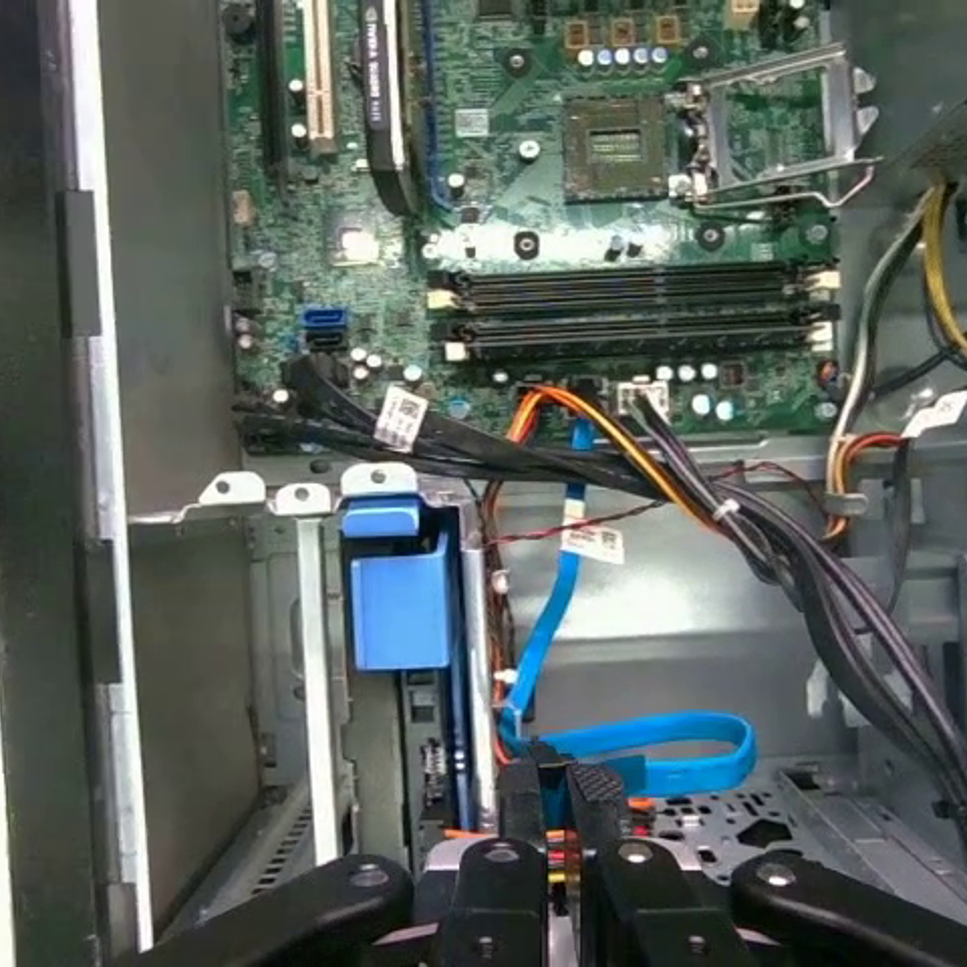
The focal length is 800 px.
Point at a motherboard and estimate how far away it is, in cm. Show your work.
Position in the image: (496, 196)
Opposite edges: (230, 217), (833, 217)
Size in the image = 833 - 230 = 603 px
Real size ≈ 24.7 cm
Distance = focal length * real size / size in the image = 800 * 24.7 / 603 = 32.8 cm
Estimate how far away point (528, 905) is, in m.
0.098
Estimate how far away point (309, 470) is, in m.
0.333
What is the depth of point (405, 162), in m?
0.265
